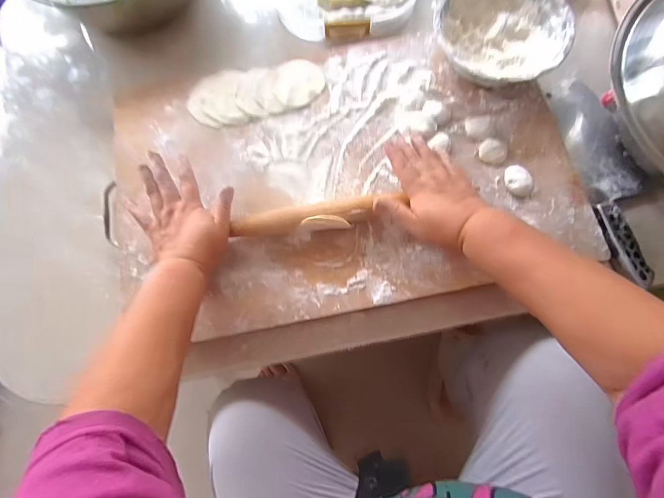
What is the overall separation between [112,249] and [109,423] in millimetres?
274

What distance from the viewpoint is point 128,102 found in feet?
1.589

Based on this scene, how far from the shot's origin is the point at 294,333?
42.4 cm

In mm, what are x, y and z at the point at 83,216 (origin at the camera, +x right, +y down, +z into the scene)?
(-323, -42, 462)

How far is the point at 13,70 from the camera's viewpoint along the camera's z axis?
527 millimetres

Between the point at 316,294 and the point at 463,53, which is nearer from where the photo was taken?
the point at 316,294

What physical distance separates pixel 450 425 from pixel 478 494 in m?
0.511

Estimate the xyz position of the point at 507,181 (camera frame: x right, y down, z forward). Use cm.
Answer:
(21.2, -8.1, 42.8)

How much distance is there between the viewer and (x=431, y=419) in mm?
727

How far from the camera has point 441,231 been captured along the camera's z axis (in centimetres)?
36.3

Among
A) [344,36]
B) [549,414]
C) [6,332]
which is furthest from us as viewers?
[344,36]

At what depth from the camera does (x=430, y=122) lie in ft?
1.464

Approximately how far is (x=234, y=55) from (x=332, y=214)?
31.1 centimetres

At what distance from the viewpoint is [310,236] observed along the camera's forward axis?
0.428 metres

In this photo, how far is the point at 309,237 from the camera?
1.406 feet

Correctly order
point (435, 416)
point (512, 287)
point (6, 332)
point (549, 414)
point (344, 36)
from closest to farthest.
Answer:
point (512, 287) < point (549, 414) < point (6, 332) < point (344, 36) < point (435, 416)

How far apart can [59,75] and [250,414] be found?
0.559m

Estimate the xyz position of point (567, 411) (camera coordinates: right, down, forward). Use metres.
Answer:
(0.241, 0.167, 0.363)

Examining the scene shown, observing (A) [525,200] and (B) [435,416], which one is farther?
(B) [435,416]

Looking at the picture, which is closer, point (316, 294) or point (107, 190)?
point (316, 294)

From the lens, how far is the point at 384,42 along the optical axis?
19.34 inches

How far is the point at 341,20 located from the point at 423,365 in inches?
27.02

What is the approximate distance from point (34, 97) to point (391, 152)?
20.74 inches
